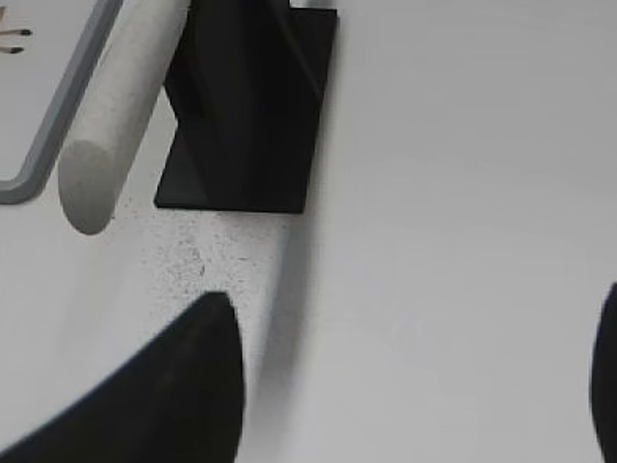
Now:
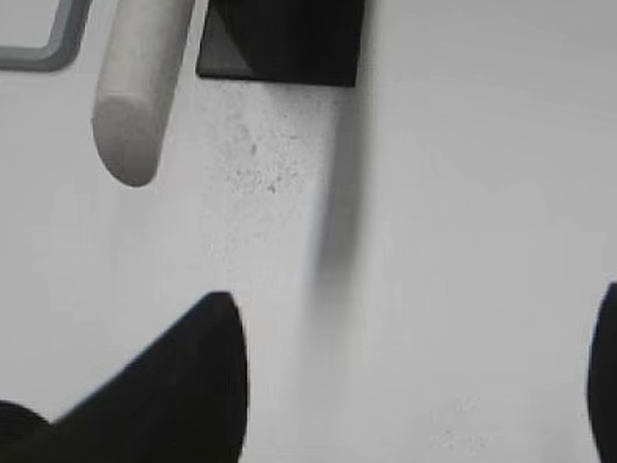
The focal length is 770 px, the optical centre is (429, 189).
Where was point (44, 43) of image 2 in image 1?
[14, 175]
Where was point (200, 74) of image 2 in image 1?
[158, 205]
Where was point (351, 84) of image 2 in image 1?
[300, 210]
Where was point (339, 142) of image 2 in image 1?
[286, 261]
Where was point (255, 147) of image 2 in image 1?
[205, 268]
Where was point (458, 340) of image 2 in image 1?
[397, 446]
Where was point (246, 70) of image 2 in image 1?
[202, 198]
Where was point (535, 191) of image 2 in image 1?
[472, 302]
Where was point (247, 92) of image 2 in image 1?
[201, 219]
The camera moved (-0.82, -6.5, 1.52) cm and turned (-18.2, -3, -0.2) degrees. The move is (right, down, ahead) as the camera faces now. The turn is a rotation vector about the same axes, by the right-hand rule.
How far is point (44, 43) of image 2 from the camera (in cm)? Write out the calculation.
Same point in image 1: (14, 175)
Lens distortion: small
Corrected for the turn = (14, 175) rotated by (18.2, 3, 0.2) degrees = (43, -77)
Shift in y = -77 − 43 = -120 px
Pixels from centre = -77 − 189 = -266 px
Depth = (focal length × move down − pixels from centre × move ahead) ÷ shift = (770 × (-6.5) − (-266) × 1.52) ÷ (-120) = (-5005 − (-404.32)) ÷ (-120) = -4600.68 ÷ (-120) = 38.3 cm
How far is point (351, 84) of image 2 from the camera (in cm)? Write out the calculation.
Same point in image 1: (300, 210)
Lens distortion: small
Corrected for the turn = (300, 210) rotated by (18.2, 3, 0.2) degrees = (337, -41)
Shift in y = -41 − 84 = -125 px
Pixels from centre = -41 − 189 = -230 px
Depth = (focal length × move down − pixels from centre × move ahead) ÷ shift = (770 × (-6.5) − (-230) × 1.52) ÷ (-125) = (-5005 − (-349.6)) ÷ (-125) = -4655.4 ÷ (-125) = 37.2 cm
